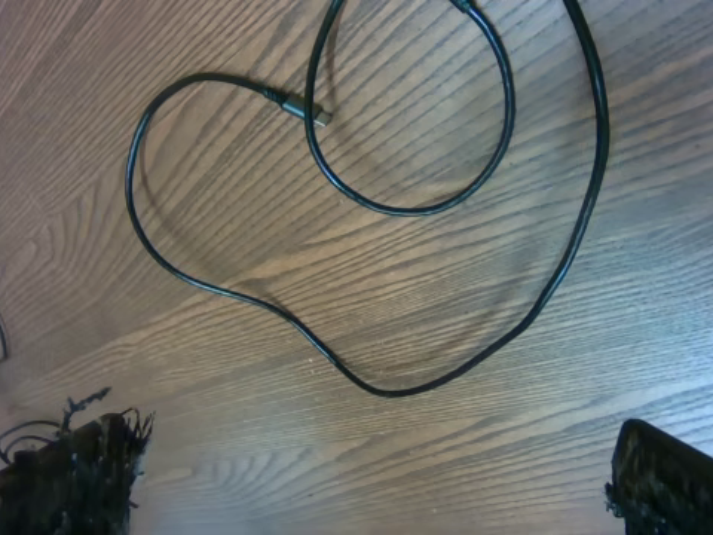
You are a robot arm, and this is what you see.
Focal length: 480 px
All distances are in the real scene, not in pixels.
[INFO] range pixel (137, 507) to pixel (670, 235): 69.2cm
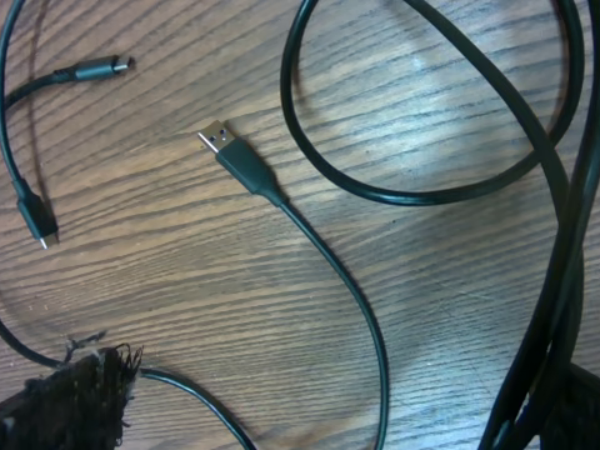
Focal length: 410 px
[INFO] range pixel (209, 109) to pixel (434, 86): 10.7cm
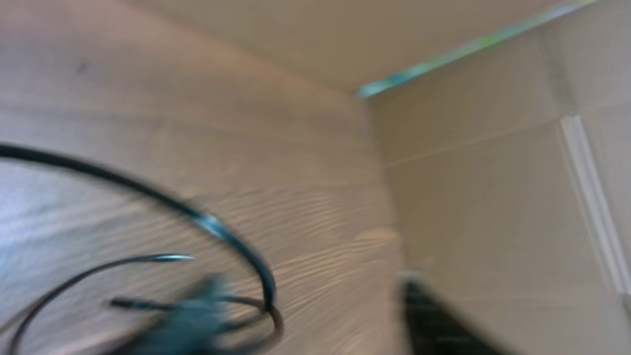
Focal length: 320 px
[INFO] range pixel (494, 292) to pixel (296, 69): 70.0cm
